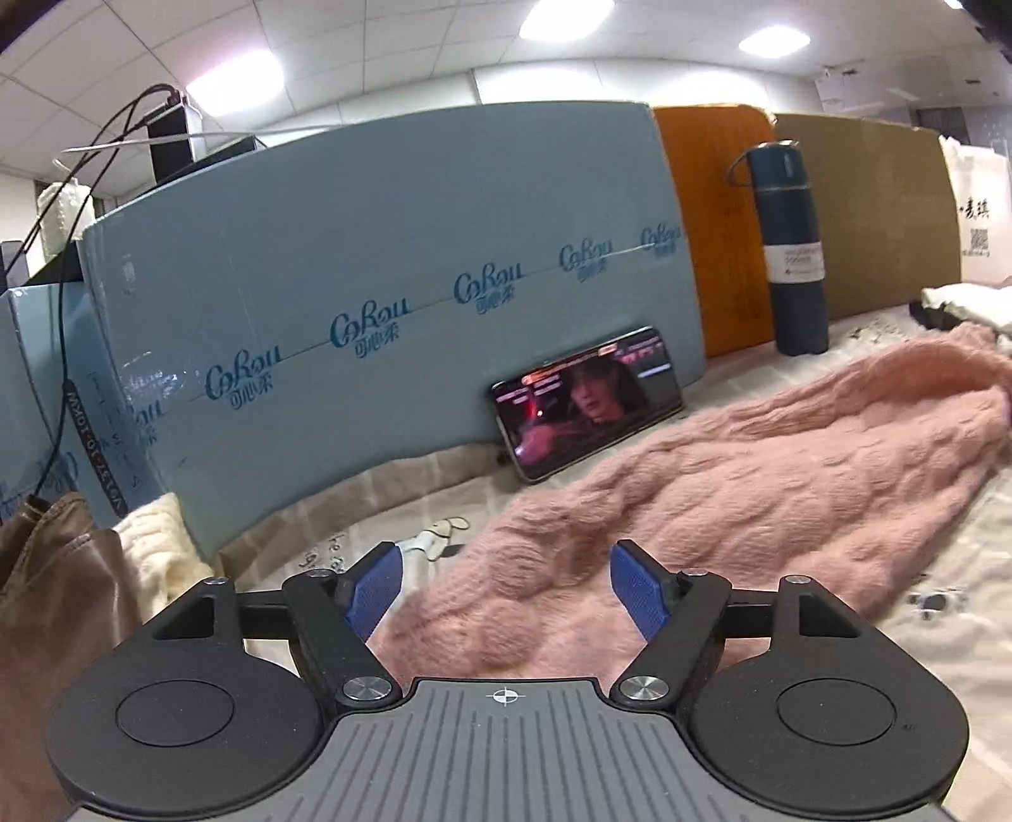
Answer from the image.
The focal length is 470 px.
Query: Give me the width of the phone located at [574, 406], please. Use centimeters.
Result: A grasp on the phone located at [574, 406] requires a jaw opening of about 7.4 cm.
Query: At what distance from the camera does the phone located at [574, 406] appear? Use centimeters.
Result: By my estimate, the phone located at [574, 406] is 34.4 cm from the camera.
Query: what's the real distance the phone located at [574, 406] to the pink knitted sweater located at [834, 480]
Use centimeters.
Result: The phone located at [574, 406] and the pink knitted sweater located at [834, 480] sit about 20.8 cm from each other.
